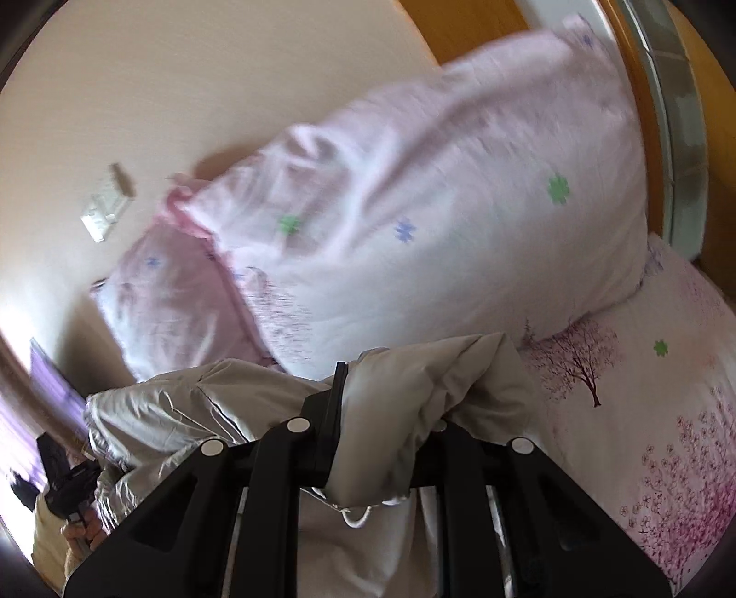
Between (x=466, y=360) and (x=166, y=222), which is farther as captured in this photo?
(x=166, y=222)

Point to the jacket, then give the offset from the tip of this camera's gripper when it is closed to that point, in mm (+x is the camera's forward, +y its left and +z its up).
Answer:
(414,400), offset (-52, -12, 8)

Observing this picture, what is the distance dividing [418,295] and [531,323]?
0.368ft

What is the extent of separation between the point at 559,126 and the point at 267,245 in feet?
0.950

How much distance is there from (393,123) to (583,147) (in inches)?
6.09

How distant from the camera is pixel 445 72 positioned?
160mm

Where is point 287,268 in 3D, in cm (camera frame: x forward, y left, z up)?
(28.6, 8.4, 3.2)

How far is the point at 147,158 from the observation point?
0.312 metres

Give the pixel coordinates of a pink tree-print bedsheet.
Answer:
(644, 414)

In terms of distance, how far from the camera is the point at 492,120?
0.532 ft

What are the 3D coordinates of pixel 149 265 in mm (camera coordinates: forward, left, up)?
(351, 350, 55)

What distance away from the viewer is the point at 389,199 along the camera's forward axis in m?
0.210

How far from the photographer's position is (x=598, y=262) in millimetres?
191

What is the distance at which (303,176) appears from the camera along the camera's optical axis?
0.221 metres

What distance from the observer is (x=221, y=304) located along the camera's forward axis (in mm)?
389

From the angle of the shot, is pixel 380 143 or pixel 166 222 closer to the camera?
pixel 380 143

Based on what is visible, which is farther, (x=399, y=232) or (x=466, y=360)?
(x=399, y=232)

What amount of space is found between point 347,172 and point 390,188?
1.46 inches

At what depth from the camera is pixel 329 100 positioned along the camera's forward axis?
0.289m
